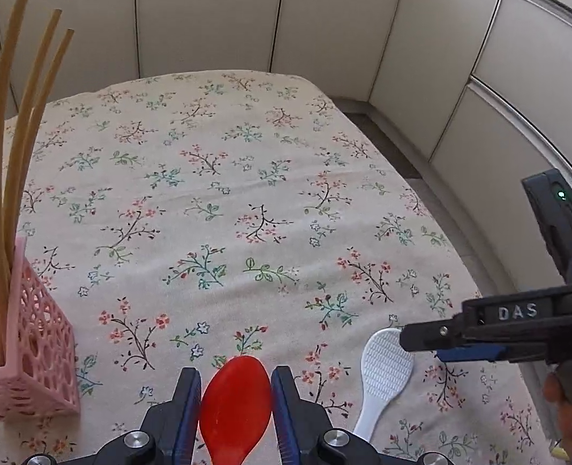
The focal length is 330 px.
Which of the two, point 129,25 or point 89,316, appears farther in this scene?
point 129,25

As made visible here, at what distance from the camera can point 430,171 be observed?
3.260 ft

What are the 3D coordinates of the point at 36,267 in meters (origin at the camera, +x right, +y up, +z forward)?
(-0.214, -0.021, 0.226)

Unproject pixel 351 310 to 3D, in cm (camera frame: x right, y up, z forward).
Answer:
(5.5, -6.2, 26.2)

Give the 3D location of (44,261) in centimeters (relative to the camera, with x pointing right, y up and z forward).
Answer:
(-20.9, -1.7, 23.2)

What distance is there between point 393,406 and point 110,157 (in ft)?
1.24

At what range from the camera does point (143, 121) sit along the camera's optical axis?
1.296 feet

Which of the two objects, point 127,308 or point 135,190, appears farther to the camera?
point 135,190

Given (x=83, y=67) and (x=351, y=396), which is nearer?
(x=351, y=396)

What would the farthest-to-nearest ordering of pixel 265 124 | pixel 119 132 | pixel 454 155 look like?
pixel 454 155 → pixel 265 124 → pixel 119 132

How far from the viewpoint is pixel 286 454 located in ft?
0.24

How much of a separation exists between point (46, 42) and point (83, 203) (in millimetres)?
226

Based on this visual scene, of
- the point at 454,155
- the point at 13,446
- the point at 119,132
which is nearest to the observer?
the point at 13,446

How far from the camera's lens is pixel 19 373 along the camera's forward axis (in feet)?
0.30

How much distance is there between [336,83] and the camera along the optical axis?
109.0 centimetres

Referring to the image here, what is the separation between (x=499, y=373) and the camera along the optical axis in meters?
0.25

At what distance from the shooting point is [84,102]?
41.2cm

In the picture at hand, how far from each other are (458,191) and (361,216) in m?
0.69

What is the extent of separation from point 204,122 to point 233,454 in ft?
1.30

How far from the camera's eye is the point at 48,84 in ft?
0.36

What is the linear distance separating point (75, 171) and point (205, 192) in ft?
0.52

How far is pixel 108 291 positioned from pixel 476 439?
33.1cm

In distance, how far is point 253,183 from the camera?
0.35 metres
